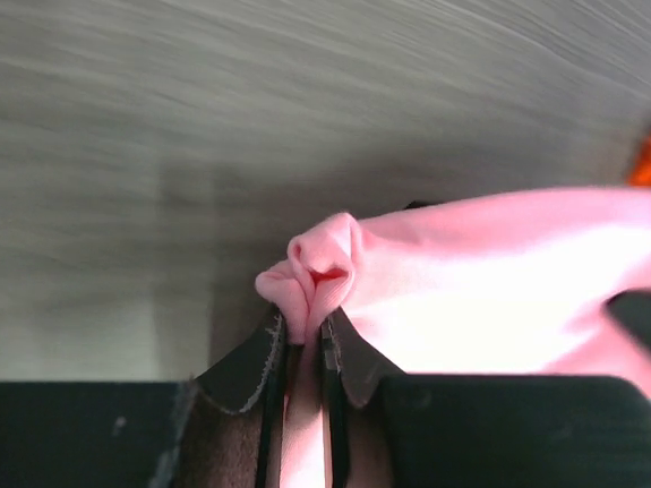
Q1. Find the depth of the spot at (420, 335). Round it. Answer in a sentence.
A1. The depth of the spot at (420, 335) is 18 centimeters.

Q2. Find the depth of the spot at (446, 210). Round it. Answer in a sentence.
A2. The depth of the spot at (446, 210) is 18 centimeters.

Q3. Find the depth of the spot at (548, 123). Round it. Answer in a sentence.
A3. The depth of the spot at (548, 123) is 29 centimeters.

